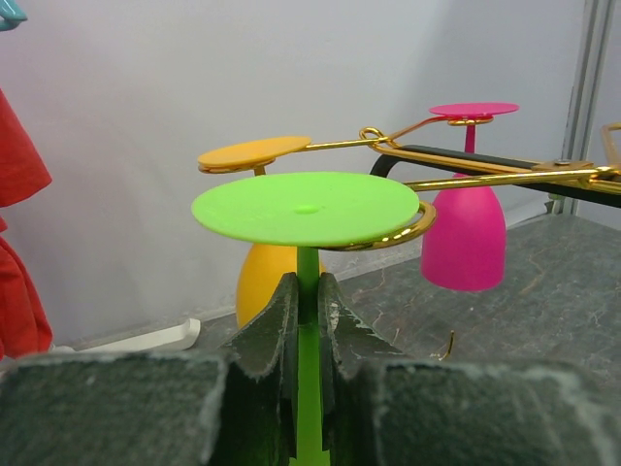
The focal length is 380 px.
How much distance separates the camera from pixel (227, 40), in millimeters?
453 millimeters

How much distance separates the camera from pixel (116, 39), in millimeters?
416 millimeters

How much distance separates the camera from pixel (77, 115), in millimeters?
429 millimeters

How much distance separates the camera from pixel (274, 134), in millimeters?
511 millimeters

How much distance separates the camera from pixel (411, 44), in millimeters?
538 millimeters

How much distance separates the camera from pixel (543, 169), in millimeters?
161 millimeters

